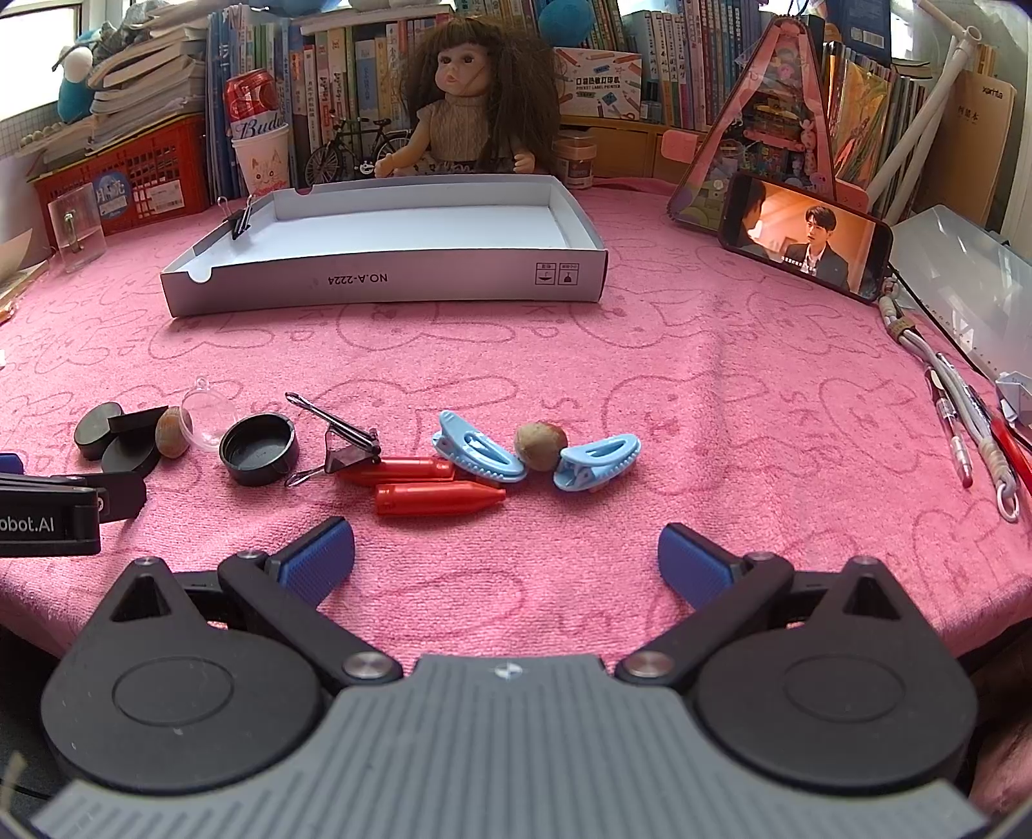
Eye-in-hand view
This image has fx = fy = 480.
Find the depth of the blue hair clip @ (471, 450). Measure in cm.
about 17.6 cm

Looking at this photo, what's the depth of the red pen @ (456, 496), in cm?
about 16.5 cm

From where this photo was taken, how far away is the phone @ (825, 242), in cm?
about 35.2 cm

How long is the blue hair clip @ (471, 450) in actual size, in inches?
about 1.3 in

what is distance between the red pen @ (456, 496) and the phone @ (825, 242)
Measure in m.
about 0.404 m

